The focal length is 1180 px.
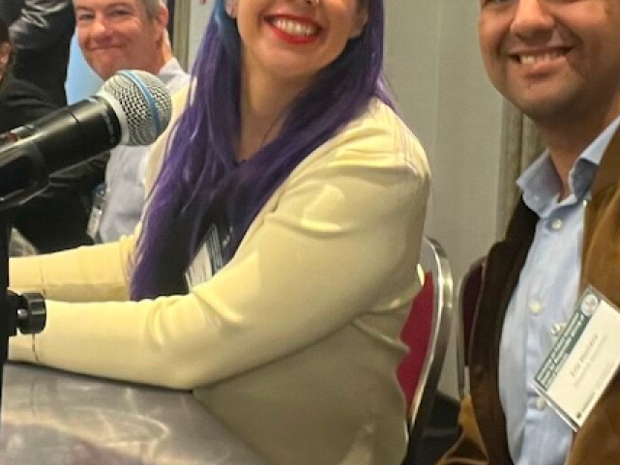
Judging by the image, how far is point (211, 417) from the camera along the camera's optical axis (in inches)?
53.7

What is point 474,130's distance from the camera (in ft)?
14.7

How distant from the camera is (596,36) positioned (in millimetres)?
1499

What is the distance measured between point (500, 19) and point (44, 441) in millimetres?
784

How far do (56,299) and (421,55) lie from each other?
290 cm

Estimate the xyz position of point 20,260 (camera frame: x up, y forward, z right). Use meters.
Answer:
(-0.05, 2.00, -0.49)

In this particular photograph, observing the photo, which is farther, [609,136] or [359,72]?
[359,72]

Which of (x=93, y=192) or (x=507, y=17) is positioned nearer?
(x=507, y=17)

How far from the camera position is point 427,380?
181cm

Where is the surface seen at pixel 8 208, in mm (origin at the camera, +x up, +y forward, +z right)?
(18, 868, -223)

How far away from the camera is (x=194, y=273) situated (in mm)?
1775

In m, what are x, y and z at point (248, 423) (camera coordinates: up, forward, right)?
(-0.24, 1.53, -0.08)

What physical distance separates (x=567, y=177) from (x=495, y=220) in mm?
2911

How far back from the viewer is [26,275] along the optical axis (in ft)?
6.41

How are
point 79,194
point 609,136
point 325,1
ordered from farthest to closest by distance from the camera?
point 79,194 → point 325,1 → point 609,136

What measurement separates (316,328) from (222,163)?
387 mm

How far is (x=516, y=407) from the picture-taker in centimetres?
151

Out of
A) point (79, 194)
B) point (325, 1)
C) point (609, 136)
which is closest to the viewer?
point (609, 136)

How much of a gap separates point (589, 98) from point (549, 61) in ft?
0.23

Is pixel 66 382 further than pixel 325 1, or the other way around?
pixel 325 1

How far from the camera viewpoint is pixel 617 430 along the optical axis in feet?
4.19

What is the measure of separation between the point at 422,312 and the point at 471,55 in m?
2.59

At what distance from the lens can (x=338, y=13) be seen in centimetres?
175
